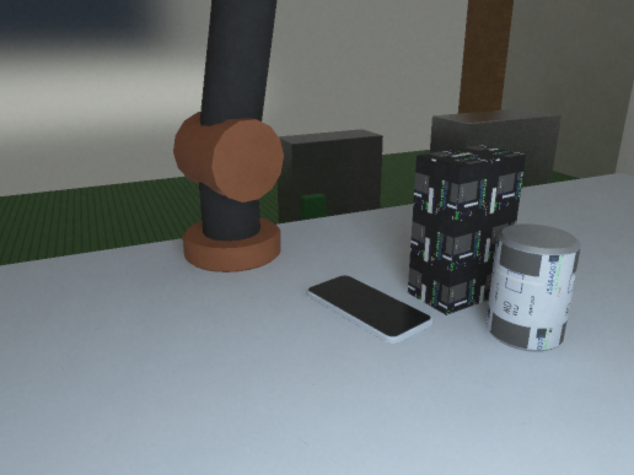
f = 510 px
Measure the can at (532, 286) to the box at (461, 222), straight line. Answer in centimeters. 9.7
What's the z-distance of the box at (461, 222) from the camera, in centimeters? 55.0
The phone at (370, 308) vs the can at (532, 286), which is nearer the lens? can
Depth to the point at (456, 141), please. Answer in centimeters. 249.6
